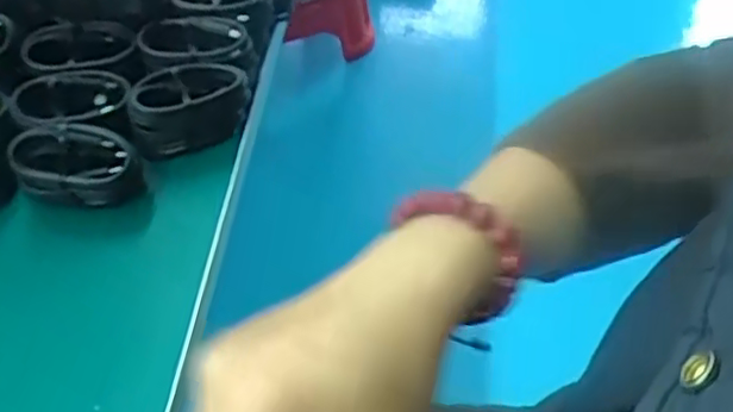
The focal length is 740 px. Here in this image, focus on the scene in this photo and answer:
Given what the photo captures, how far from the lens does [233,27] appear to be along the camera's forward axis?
0.483m

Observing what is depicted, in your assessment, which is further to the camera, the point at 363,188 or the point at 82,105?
the point at 363,188

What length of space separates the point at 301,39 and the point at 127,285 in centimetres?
89.6

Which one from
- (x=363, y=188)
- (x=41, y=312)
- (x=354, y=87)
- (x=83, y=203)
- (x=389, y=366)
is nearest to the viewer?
(x=389, y=366)

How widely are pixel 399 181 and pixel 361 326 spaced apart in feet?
4.569

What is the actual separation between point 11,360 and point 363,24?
95.8 cm

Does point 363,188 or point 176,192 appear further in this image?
point 363,188

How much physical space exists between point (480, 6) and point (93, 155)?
102.9 centimetres

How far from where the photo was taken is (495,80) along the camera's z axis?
149.3 cm

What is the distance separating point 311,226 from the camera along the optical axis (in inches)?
61.73

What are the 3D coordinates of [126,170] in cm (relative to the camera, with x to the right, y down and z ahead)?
(-14.2, -2.1, 43.9)

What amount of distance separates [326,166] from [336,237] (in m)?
0.183

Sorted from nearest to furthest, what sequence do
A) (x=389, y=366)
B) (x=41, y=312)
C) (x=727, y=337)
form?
(x=727, y=337) < (x=389, y=366) < (x=41, y=312)

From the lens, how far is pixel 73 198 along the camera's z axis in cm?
44.2

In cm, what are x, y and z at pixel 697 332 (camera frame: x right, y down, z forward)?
(8.6, 3.3, 19.2)

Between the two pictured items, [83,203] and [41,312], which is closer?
[83,203]

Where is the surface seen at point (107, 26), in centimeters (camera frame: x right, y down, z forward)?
(-17.0, -11.7, 48.7)

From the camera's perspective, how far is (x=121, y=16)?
485 millimetres

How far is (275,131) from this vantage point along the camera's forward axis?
1448 millimetres

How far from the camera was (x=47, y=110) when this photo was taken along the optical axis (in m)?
0.457

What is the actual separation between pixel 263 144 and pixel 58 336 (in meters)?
0.976

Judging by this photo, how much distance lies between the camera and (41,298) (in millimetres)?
501

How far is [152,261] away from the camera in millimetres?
516
